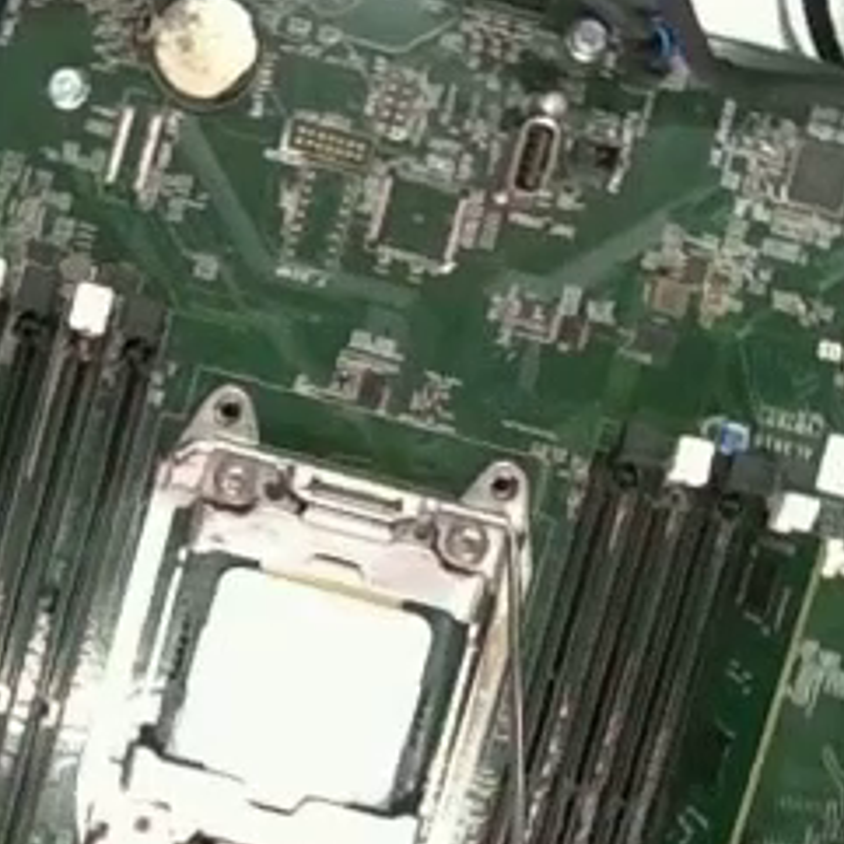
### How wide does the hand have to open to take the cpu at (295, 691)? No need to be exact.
45 mm.

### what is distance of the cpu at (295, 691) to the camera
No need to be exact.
270 mm.

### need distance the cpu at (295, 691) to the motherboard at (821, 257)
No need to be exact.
135 mm.

